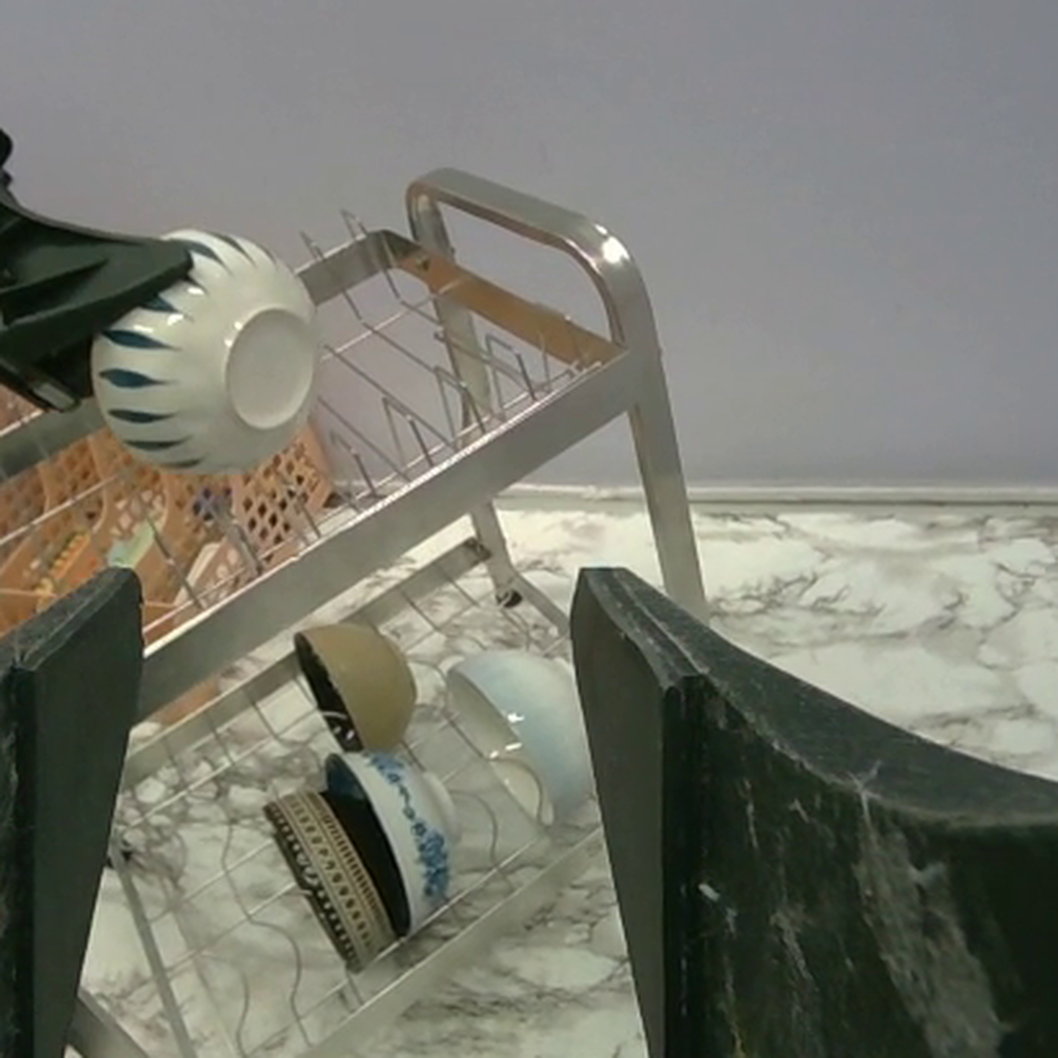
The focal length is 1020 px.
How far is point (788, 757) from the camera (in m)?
0.078
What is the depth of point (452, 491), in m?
0.451
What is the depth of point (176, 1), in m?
0.791
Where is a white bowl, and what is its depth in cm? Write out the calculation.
Pixel: (202, 375)
Edges: (145, 458), (282, 264)
Span in the image = sqrt((282 - 145)**2 + (458 - 264)**2) = 237 px
Actual span ~ 10.7 cm
Depth = focal length * actual span / span in the image = 1020 * 10.7 / 237 = 46.1 cm
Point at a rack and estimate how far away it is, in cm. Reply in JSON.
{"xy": [409, 538], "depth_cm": 45.2}
